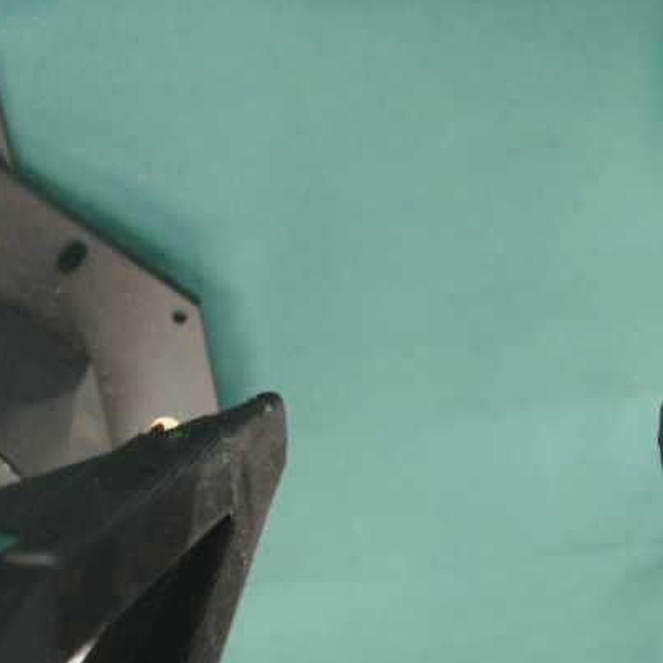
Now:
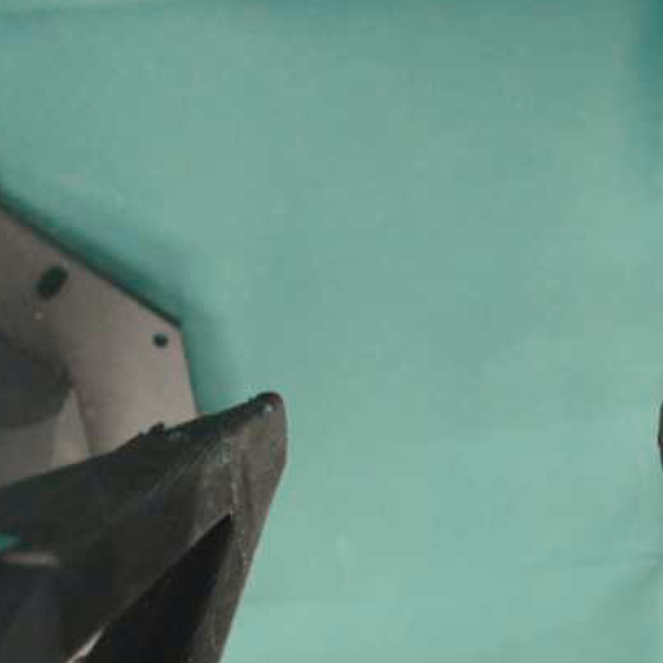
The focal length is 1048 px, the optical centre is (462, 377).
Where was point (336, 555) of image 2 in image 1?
[351, 536]
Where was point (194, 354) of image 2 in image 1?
[214, 331]
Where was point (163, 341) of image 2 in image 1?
[182, 317]
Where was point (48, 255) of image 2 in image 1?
[68, 229]
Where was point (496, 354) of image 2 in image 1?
[515, 337]
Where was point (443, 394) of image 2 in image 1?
[461, 376]
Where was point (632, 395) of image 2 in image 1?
[651, 381]
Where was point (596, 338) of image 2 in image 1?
[616, 323]
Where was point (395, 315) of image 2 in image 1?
[415, 296]
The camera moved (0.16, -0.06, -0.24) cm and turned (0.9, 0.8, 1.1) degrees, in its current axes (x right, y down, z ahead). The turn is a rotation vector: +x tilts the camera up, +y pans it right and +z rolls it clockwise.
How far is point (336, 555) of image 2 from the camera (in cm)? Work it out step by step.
Match in image 1: (351, 536)
Lens distortion: small
With the camera's turn undone = (351, 536) rotated by (-0.9, -0.8, -1.1) degrees = (339, 555)
Parallax in x = 339 - 336 = 3 px, too small to triangulate
Depth ≈ 44.5 cm
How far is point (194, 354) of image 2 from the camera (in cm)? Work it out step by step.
Match in image 1: (214, 331)
Lens distortion: small
With the camera's turn undone = (214, 331) rotated by (-0.9, -0.8, -1.1) degrees = (198, 352)
Parallax in x = 198 - 194 = 4 px, too small to triangulate
Depth ≈ 39.8 cm
